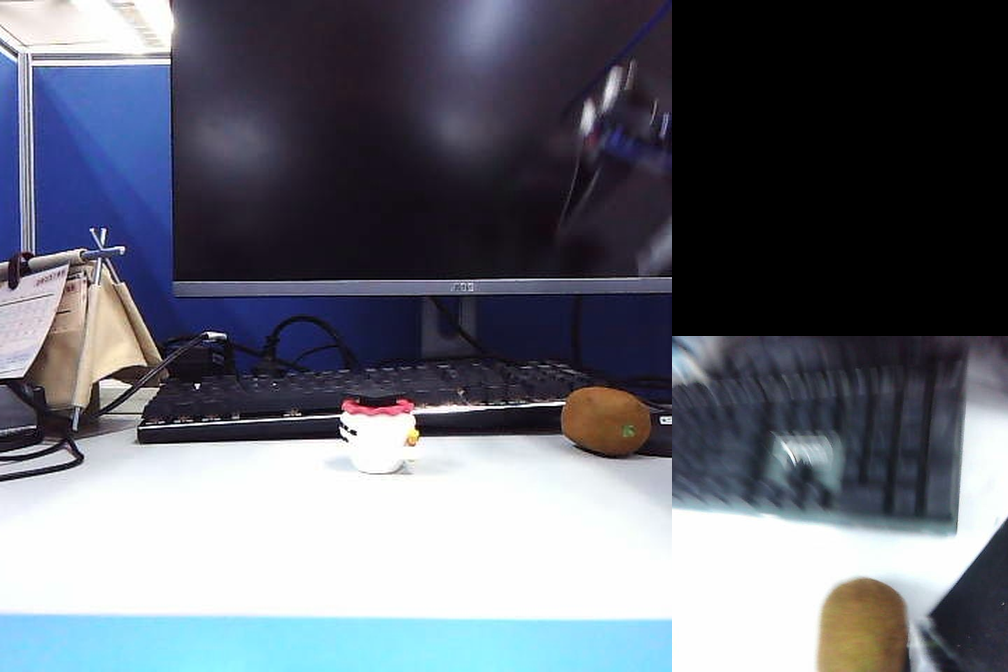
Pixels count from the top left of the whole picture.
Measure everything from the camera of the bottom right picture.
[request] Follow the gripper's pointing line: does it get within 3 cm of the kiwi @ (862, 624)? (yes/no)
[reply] No.
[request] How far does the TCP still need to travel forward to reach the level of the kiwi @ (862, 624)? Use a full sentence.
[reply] The fingertips would draw even with the kiwi @ (862, 624) after a forward move of 5.2 cm.
